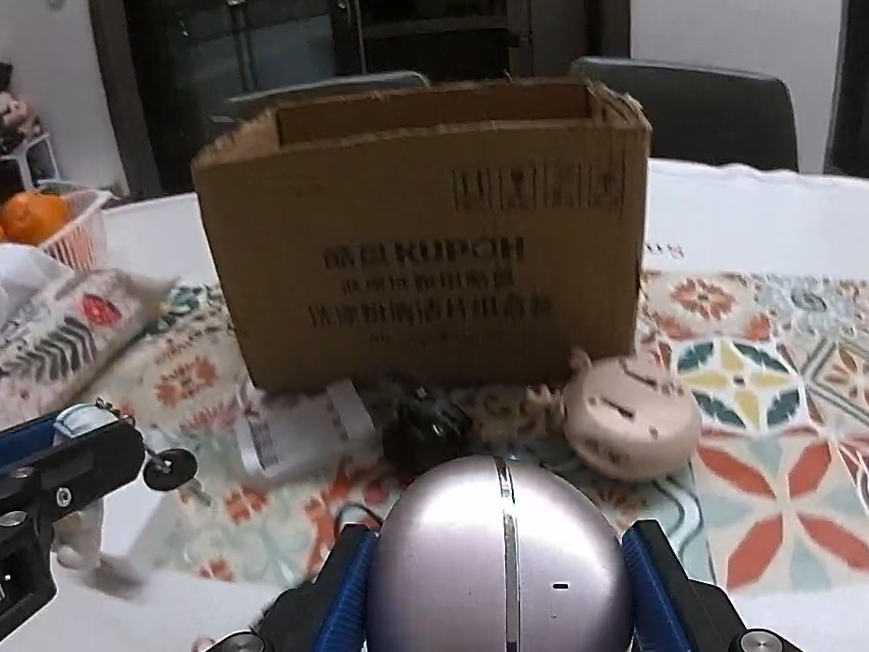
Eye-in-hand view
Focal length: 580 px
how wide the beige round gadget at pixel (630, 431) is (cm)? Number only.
6.7
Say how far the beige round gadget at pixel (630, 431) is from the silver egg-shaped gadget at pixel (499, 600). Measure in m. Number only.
0.174
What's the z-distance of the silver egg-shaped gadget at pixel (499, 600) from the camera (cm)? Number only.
9.3
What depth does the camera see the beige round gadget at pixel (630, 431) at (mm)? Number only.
255
